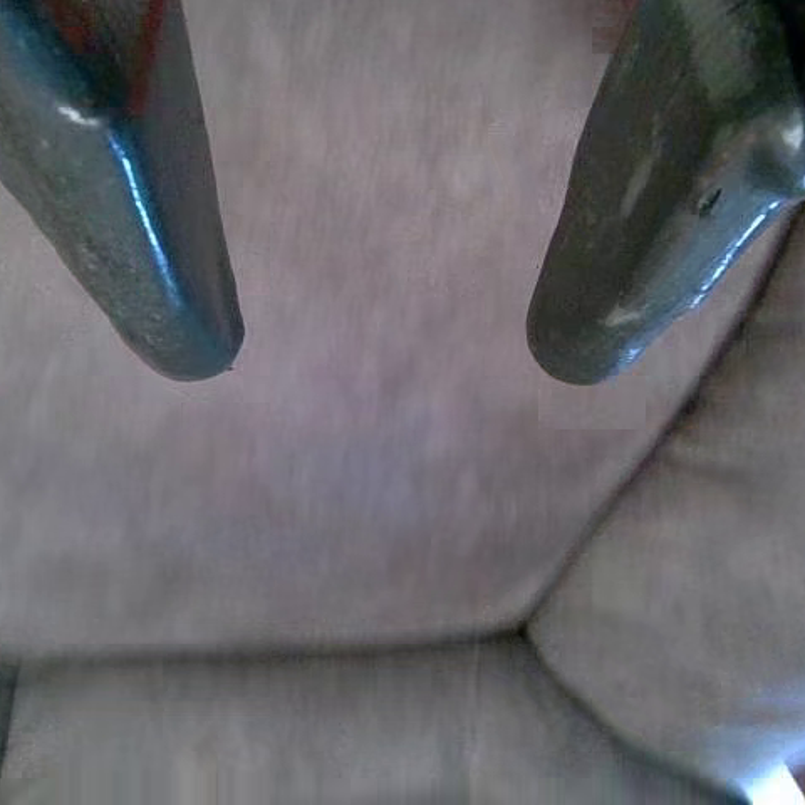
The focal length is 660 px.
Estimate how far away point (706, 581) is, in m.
0.450
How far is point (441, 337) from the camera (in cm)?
34.9
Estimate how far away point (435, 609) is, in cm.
55.0
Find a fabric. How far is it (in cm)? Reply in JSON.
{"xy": [453, 725], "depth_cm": 55.3}
